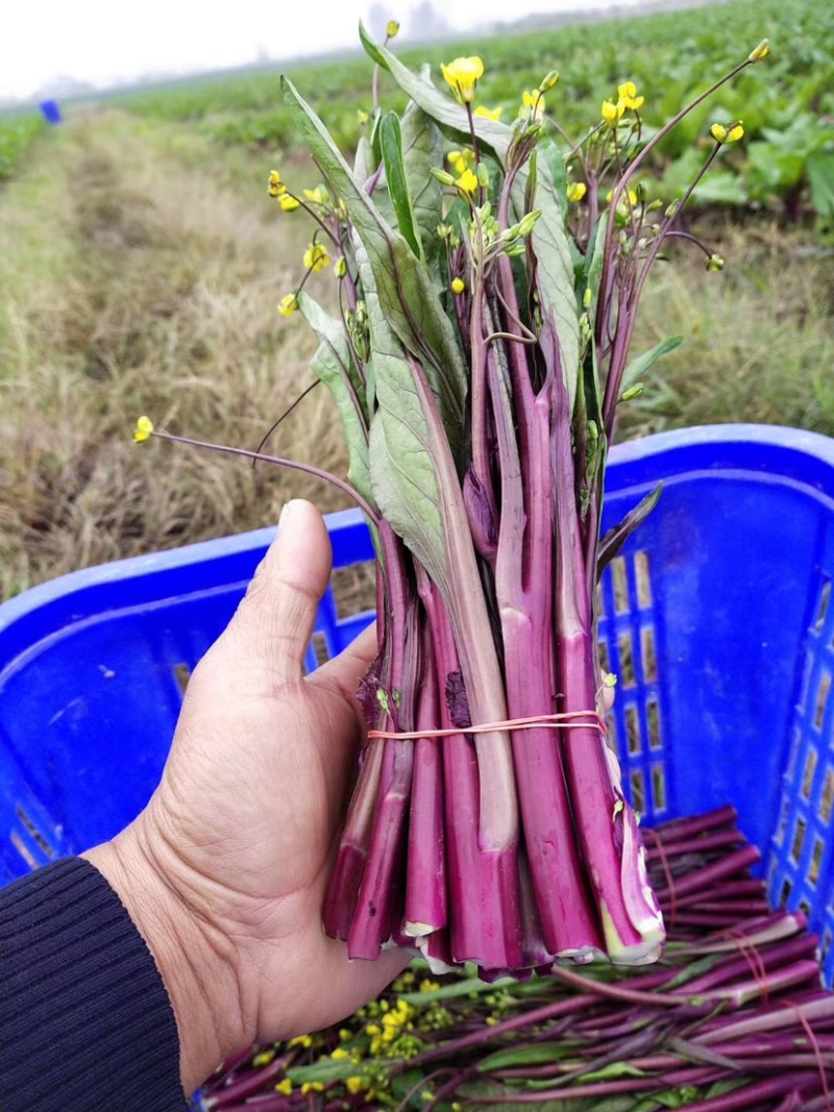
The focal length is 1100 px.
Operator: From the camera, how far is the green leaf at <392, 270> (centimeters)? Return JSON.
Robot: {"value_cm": 35.0}
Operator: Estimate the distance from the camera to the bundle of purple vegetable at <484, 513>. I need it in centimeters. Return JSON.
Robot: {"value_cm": 37.1}
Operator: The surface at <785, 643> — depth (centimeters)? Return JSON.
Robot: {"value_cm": 48.8}
